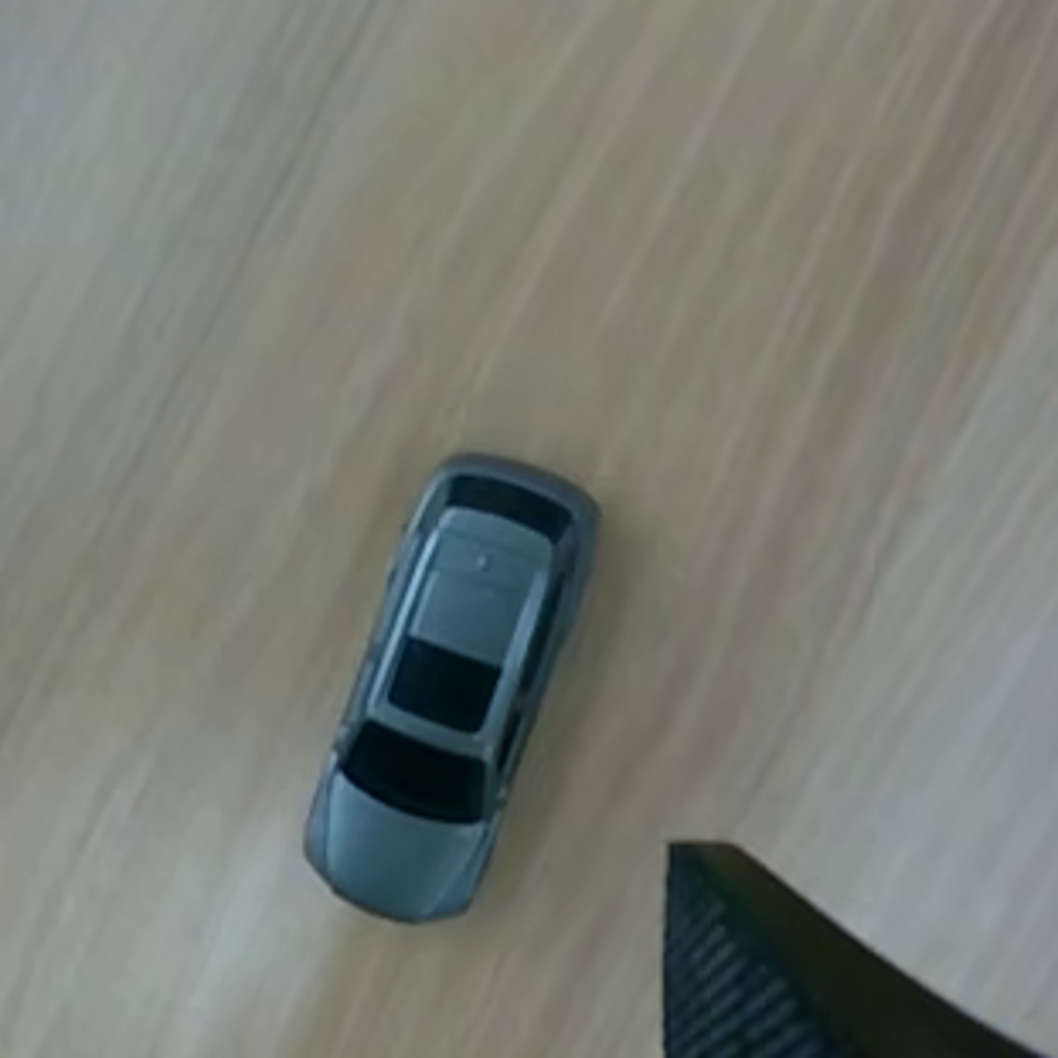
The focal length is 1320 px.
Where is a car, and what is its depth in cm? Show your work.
Pixel: (457, 688)
Edge pixels: (376, 914), (524, 469)
Size in pixels = sqrt((524 - 376)^2 + (914 - 469)^2) = 469 px
True size ≈ 6.7 cm
Depth = focal length * true size / size in pixels = 1320 * 6.7 / 469 = 18.9 cm
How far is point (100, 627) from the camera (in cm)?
20.3
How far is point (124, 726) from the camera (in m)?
0.204
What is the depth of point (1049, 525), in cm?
19.7
